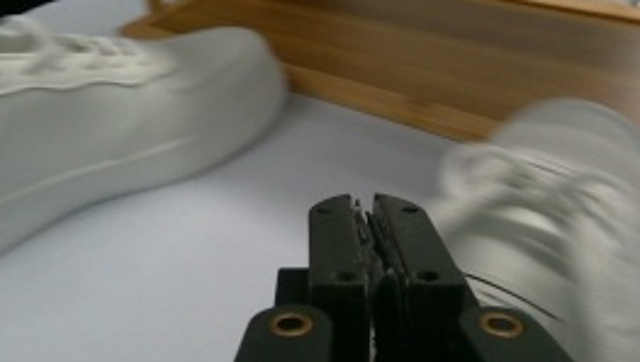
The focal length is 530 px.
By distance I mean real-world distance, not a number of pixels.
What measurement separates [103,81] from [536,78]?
11.47 inches

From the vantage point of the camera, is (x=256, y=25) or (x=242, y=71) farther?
(x=256, y=25)

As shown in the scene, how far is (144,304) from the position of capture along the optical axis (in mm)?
267

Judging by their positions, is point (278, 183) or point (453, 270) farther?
point (278, 183)

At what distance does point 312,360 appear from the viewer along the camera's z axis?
6.3 centimetres

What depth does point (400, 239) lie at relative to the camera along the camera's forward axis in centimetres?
8.9

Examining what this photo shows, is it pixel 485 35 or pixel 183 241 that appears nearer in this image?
pixel 183 241

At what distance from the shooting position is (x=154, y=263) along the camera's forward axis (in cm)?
28.7

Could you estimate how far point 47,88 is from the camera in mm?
273

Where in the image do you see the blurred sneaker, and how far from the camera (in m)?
[582,219], 0.145 m

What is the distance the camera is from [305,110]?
0.39 m

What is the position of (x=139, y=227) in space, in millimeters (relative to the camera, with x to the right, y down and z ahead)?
(-106, 27, 310)

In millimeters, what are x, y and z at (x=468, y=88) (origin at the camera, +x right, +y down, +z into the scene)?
(106, -66, 383)

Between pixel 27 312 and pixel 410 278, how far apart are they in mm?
259

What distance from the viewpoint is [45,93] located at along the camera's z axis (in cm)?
27.3

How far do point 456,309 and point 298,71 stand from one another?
350 mm

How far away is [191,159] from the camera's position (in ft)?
1.08
